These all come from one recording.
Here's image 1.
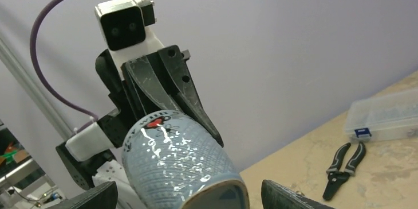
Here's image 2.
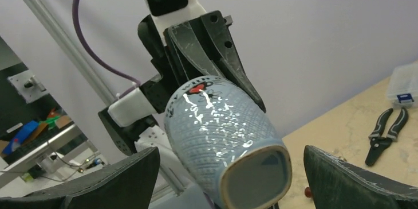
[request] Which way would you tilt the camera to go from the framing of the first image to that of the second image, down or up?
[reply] Down
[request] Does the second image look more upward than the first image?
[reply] No
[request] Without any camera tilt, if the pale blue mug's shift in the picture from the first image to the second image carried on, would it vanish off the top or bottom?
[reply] Top
